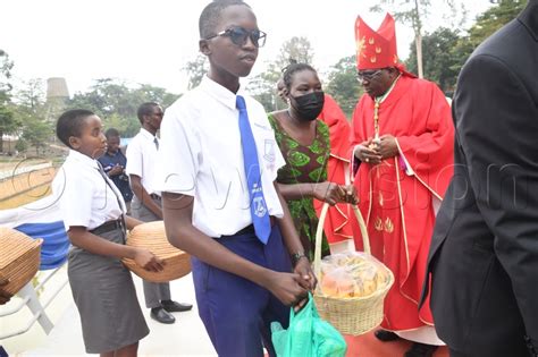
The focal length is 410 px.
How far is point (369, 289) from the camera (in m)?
1.87
